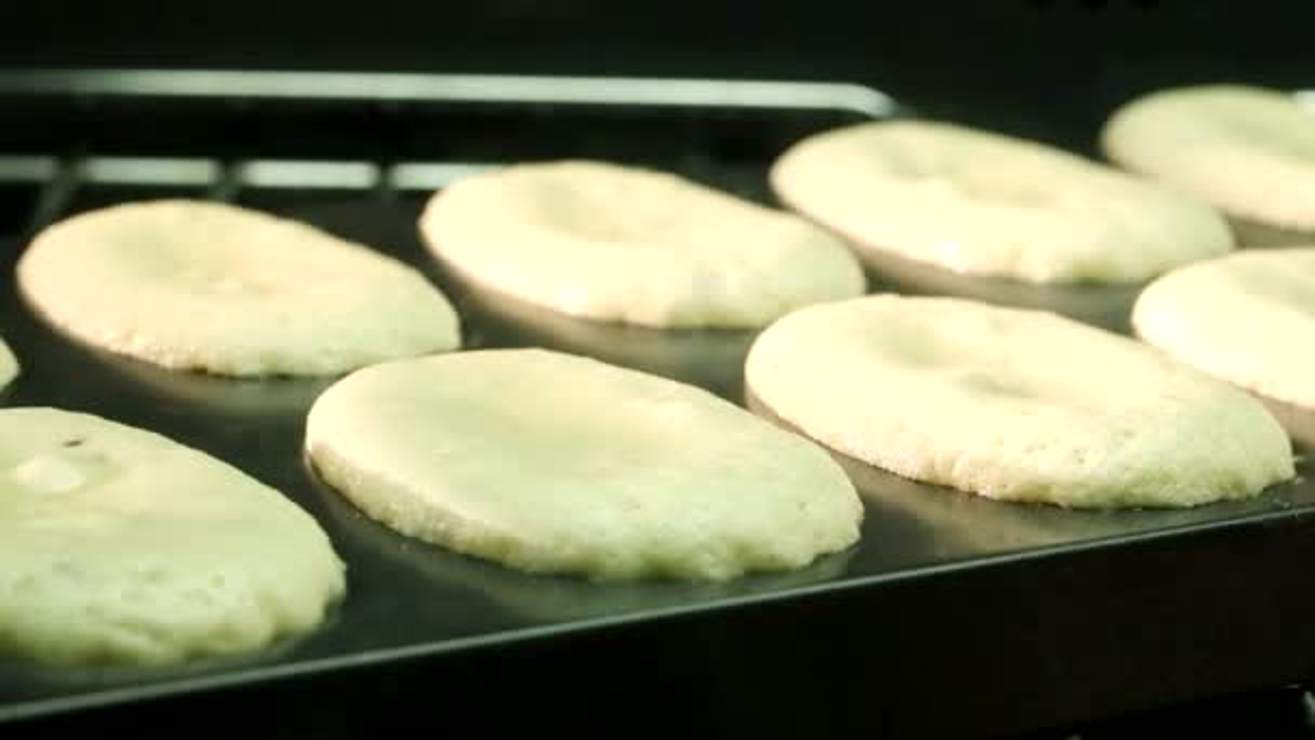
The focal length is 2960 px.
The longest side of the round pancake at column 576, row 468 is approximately 3.3 in.
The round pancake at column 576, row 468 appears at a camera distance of 17.6 in.
